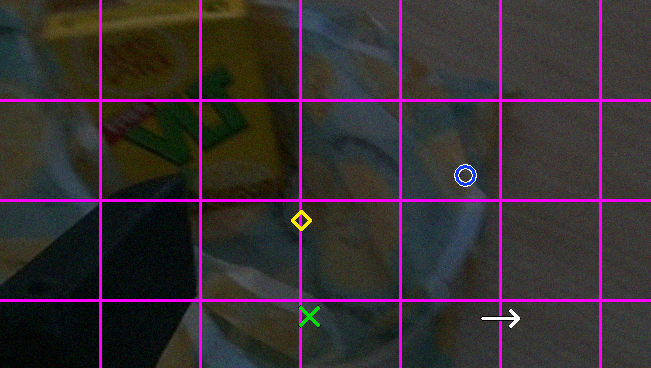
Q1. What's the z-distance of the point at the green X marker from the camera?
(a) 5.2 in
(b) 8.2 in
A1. (b)

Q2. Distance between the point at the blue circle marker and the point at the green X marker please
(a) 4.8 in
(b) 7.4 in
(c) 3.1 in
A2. (c)

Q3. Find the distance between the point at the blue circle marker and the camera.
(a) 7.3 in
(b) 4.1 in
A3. (a)

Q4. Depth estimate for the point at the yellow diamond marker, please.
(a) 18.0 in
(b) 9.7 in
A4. (b)

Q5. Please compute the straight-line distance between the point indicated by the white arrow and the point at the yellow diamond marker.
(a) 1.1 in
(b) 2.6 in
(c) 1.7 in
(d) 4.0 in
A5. (d)

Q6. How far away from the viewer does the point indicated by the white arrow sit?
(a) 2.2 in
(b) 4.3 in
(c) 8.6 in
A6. (c)

